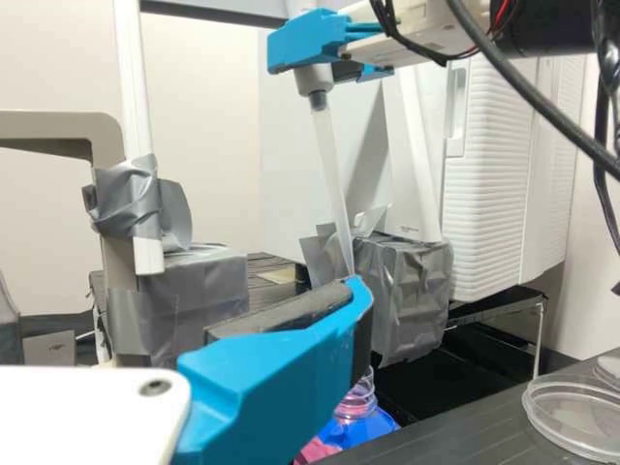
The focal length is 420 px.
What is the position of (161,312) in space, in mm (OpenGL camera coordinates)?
(-121, -65, -347)

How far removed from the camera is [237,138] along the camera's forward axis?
1.115 meters

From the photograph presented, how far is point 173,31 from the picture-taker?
1016 mm

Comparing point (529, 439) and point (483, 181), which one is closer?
point (529, 439)

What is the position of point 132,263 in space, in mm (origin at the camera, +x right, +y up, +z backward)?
(-143, -25, -342)

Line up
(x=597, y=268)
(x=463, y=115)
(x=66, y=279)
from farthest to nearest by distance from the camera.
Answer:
1. (x=66, y=279)
2. (x=597, y=268)
3. (x=463, y=115)

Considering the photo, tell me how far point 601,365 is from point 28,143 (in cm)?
49.2

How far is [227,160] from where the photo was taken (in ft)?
3.643

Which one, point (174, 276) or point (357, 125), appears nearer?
point (174, 276)

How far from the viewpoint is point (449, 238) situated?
1.562 ft

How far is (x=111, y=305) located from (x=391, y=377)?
508mm

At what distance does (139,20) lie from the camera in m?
0.348

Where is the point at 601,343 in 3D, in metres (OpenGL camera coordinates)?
(0.456, -0.174, -0.670)

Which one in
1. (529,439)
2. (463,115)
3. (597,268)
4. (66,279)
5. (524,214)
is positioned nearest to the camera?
(529,439)

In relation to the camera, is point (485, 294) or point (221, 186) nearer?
point (485, 294)

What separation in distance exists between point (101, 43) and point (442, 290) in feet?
2.869

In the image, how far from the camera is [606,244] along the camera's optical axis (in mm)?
654

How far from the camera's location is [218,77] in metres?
1.072

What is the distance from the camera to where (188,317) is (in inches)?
14.07

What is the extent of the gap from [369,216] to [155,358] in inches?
11.04

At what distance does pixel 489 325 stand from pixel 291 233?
0.381 meters

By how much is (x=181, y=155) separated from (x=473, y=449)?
943mm

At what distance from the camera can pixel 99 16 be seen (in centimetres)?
90.1
